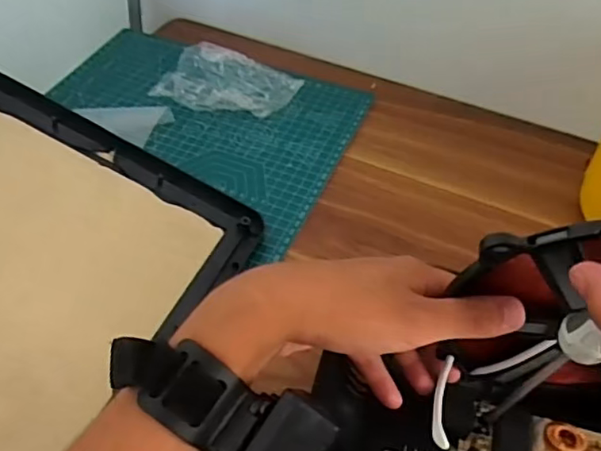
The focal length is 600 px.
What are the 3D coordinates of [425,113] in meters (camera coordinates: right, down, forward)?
(0.124, -0.111, 0.596)

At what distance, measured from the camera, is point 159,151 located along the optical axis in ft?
1.769

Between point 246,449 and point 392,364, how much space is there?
4.91 inches

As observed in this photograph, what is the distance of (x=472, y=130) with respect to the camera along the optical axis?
0.584 m

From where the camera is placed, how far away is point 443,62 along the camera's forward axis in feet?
2.013

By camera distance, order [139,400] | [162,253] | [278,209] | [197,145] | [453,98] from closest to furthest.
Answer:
[139,400] → [162,253] → [278,209] → [197,145] → [453,98]

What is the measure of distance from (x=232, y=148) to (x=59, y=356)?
0.810 ft

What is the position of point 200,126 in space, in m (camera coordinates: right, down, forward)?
(-0.094, -0.094, 0.567)

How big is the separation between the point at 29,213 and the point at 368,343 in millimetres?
270

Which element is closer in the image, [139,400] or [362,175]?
[139,400]

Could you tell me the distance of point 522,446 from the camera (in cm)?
33.8

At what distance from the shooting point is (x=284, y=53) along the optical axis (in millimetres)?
663

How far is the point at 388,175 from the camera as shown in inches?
21.06

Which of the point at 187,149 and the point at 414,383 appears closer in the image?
the point at 414,383

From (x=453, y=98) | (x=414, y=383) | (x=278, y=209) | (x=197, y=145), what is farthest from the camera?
(x=453, y=98)

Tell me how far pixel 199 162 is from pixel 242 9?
10.22 inches

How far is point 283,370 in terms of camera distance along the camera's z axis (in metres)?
0.398

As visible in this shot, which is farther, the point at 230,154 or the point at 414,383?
the point at 230,154

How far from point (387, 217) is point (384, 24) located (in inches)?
9.69

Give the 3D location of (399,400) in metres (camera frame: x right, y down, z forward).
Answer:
(0.058, 0.103, 0.350)

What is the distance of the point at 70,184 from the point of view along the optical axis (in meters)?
0.445

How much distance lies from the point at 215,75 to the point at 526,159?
302mm

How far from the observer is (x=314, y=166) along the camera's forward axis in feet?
1.756
